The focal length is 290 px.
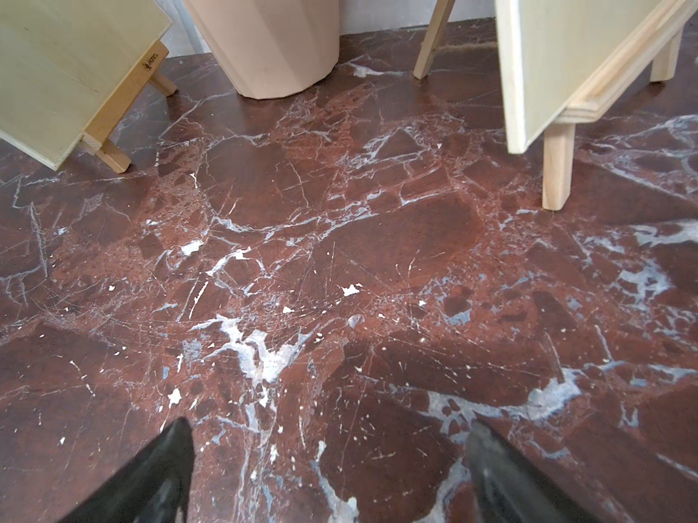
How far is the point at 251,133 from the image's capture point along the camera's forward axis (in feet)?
1.13

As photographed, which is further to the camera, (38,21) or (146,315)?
(38,21)

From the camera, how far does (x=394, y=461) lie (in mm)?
165

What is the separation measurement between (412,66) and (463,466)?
1.276 ft

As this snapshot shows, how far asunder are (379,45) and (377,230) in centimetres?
30.1

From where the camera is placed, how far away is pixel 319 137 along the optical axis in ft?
1.06

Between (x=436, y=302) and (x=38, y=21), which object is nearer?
(x=436, y=302)

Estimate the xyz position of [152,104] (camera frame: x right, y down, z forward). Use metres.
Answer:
(-0.293, -0.218, 0.418)

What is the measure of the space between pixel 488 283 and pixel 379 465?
0.13m

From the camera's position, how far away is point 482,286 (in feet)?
0.70

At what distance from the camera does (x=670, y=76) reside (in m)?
0.29

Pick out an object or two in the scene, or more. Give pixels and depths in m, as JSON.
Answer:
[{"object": "marble floor", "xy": [326, 253], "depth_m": 0.243}]

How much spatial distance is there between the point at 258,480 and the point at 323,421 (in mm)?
47

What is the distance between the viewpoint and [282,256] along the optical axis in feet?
0.81

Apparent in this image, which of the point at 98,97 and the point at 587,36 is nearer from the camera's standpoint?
the point at 587,36

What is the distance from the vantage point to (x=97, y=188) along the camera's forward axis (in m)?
0.33

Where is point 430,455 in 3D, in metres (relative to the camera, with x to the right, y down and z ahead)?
(0.044, 0.100, 0.165)

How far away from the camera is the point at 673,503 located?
0.15m
